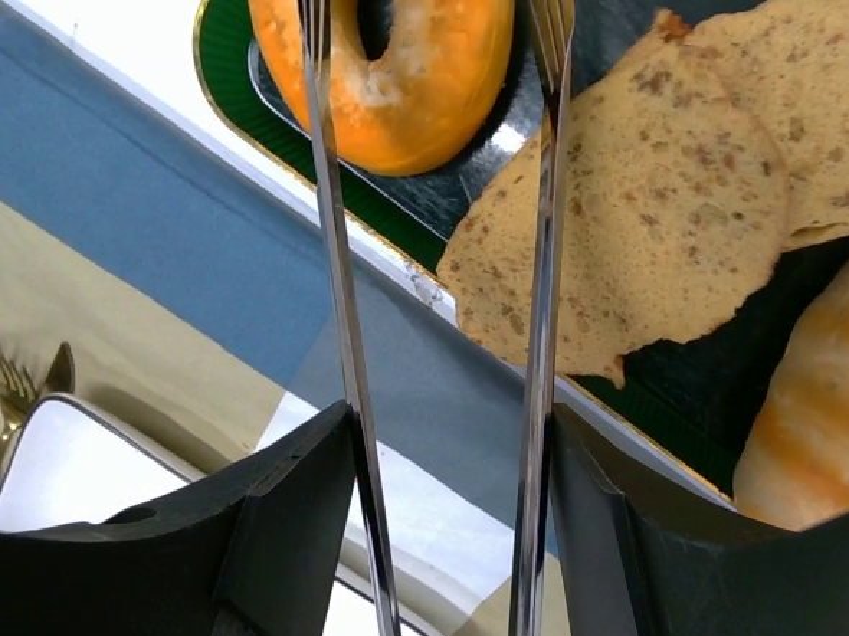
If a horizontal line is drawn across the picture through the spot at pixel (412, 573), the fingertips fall above it.
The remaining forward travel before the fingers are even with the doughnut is 9.3 centimeters.
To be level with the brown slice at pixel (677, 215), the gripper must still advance 5.4 centimeters.
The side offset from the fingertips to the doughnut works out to 1.5 centimeters left.
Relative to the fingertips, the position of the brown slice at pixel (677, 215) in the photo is higher.
